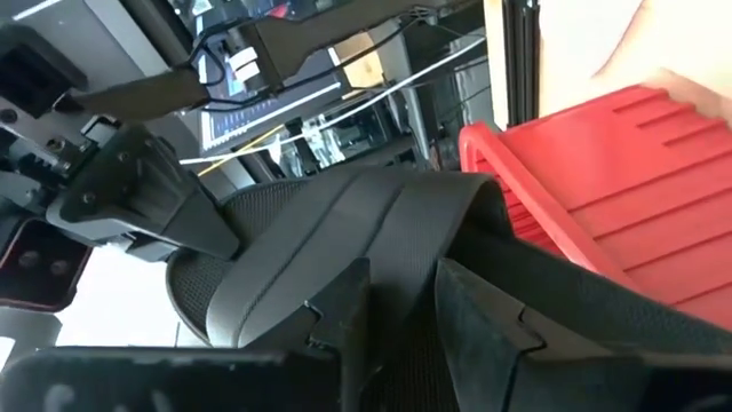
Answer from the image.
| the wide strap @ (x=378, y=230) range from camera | 124mm. |
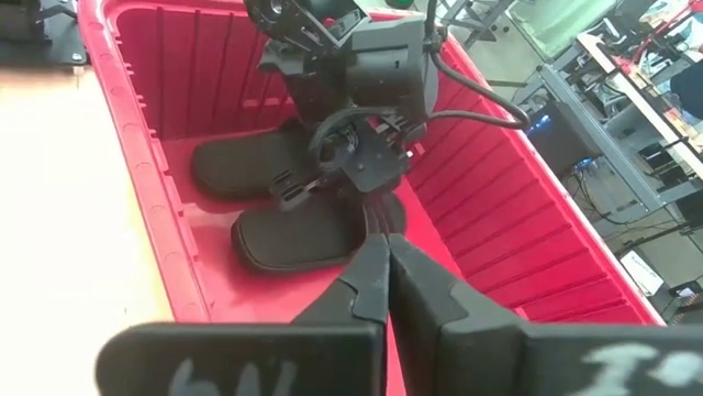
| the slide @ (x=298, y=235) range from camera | 448mm. |
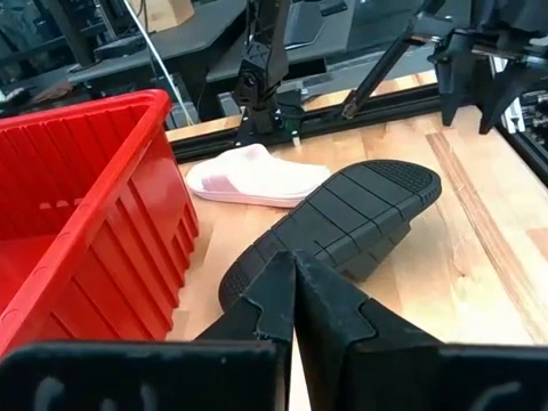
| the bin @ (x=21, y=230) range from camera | 612mm. |
